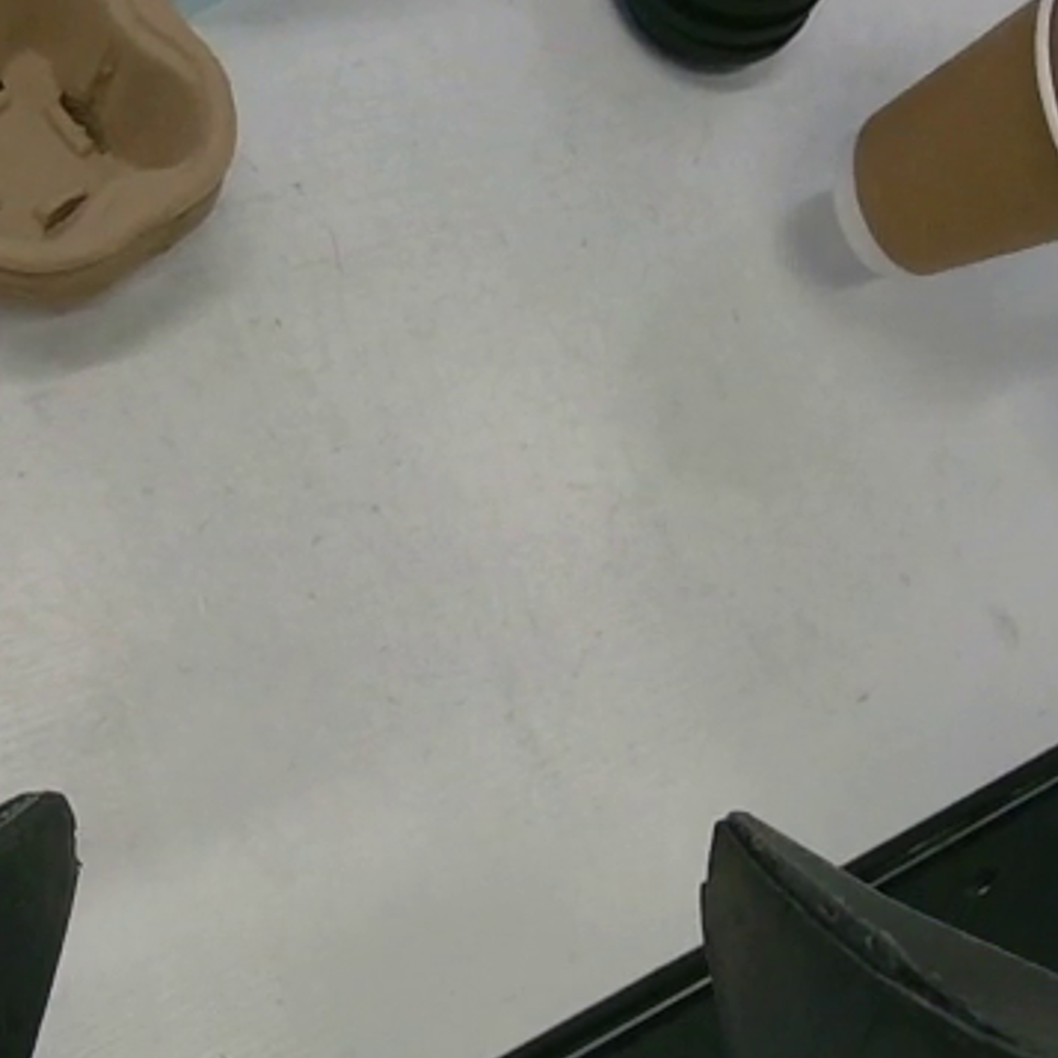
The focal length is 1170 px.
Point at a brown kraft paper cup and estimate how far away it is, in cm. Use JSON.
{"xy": [958, 176], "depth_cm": 39.6}
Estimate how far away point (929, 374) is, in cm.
51.0
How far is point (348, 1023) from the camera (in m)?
0.390
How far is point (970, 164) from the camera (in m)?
0.390
